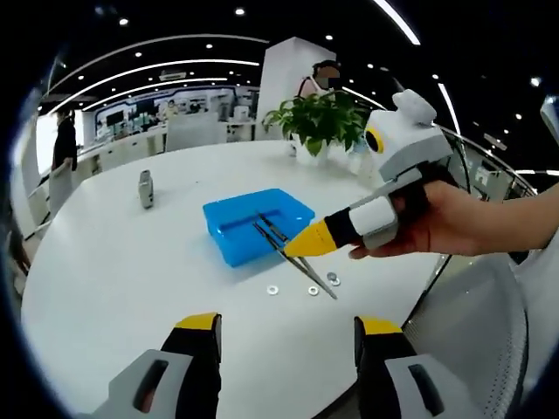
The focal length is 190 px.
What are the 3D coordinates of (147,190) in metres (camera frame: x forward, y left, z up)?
(0.340, 0.343, 0.086)

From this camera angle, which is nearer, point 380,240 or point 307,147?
point 380,240

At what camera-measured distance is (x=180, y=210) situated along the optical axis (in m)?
0.37

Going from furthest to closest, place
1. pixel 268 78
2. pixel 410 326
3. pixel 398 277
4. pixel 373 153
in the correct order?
pixel 268 78
pixel 398 277
pixel 410 326
pixel 373 153

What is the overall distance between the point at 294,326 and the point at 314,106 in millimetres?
672

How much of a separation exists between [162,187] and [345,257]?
54.0 cm

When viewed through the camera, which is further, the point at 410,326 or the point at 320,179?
the point at 320,179

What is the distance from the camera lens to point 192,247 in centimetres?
29.0

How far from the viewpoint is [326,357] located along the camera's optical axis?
173mm

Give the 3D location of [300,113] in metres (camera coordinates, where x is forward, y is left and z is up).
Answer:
(0.599, -0.037, 0.421)

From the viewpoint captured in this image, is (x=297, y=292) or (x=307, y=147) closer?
(x=297, y=292)

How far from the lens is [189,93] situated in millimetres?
3581

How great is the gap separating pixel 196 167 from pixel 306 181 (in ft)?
1.38

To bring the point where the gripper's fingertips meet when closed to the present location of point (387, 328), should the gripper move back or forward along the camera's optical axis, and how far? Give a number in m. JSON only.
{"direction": "back", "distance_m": 0.033}

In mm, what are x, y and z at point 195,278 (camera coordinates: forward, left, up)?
(241, 141, -77)

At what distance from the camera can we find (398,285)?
0.28 metres

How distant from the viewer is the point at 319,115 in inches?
21.83

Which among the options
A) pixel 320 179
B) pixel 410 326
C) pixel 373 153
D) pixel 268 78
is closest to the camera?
pixel 373 153

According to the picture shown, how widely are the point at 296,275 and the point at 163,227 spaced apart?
28.4 centimetres

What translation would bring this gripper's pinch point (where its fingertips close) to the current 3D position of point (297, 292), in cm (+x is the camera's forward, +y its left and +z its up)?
(13.3, -0.7, -3.5)

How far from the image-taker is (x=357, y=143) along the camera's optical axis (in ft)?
2.31

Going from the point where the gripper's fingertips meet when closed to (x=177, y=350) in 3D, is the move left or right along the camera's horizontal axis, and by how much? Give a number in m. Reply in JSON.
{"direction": "left", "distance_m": 0.055}

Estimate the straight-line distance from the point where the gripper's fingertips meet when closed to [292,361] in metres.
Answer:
0.11

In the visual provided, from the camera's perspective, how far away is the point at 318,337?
0.20 metres

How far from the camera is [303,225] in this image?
325 mm

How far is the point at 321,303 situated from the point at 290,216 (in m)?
0.20

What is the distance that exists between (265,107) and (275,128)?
58.0 cm
